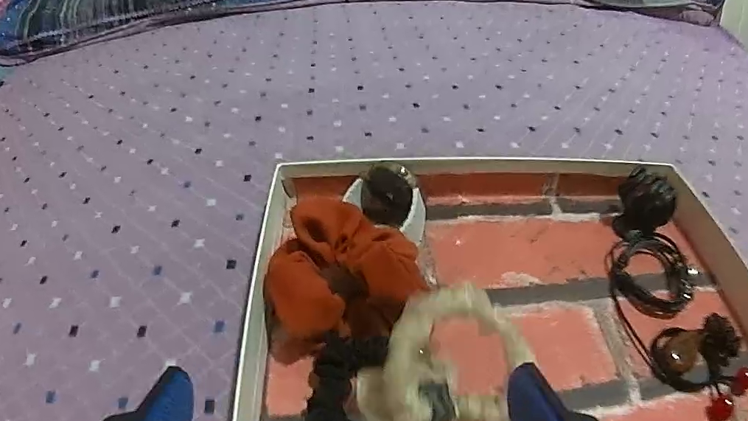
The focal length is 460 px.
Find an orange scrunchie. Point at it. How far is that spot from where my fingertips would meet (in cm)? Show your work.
Where the fingertips would meet: at (346, 360), depth: about 13.1 cm
Orange scrunchie: at (331, 232), depth: about 24.4 cm
Ahead = object depth - fingertip depth = 24.4 - 13.1 = 11.3 cm
Right of the fingertips: about -0.8 cm
Down from the fingertips: about -4.0 cm
Distance = sqrt(ahead^2 + right^2 + down^2) = sqrt(11.3^2 + (-0.8)^2 + (-4.0)^2) = 12.0 cm
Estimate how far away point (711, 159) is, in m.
0.373
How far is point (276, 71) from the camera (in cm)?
53.6
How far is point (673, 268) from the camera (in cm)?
26.6
